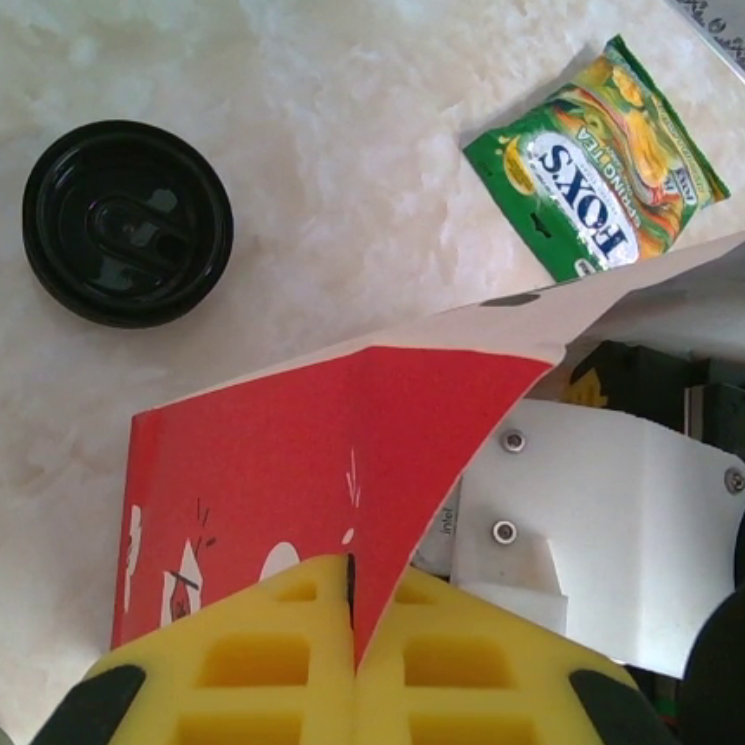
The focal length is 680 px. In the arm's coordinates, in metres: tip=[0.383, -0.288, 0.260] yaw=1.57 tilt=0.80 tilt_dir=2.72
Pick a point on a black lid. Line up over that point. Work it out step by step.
Black lid: pixel (127, 222)
Spot straight below the gripper: (150, 548)
Offset right in the picture: about -0.025 m
Offset up in the picture: about 0.145 m
Picture right, in the arm's axes = (cos(yaw), sin(yaw)) = (cos(1.57), sin(1.57)) = (0.001, 1.000)
Picture up, in the arm's axes = (-sin(yaw), cos(yaw)) = (-1.000, 0.001)
Move = offset right * picture right + offset up * picture up = -0.025 * (0.001, 1.000) + 0.145 * (-1.000, 0.001) = (-0.145, -0.025) m
New position = tip + move = (0.383, -0.288) + (-0.145, -0.025) = (0.238, -0.313) m
Length of the move = sqrt((-0.145)^2 + (-0.025)^2) = 0.147 m
Lined up already (within 0.02 m)? 0.147 >= 0.02, so no
